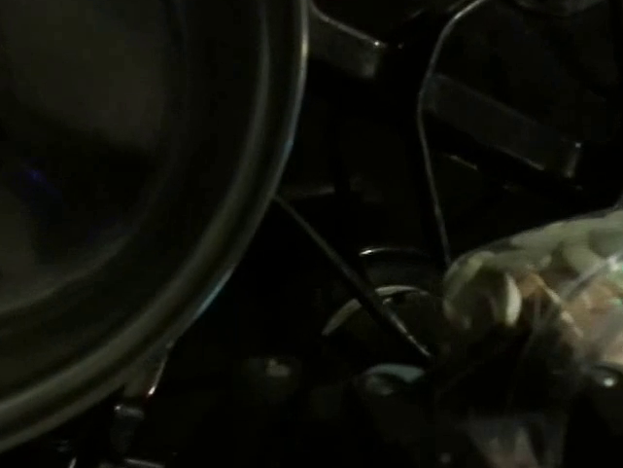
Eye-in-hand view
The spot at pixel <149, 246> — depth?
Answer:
23.2 centimeters
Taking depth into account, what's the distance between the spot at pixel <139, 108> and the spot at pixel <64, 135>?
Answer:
2.4 centimeters
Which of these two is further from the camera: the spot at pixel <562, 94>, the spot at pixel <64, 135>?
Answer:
the spot at pixel <562, 94>
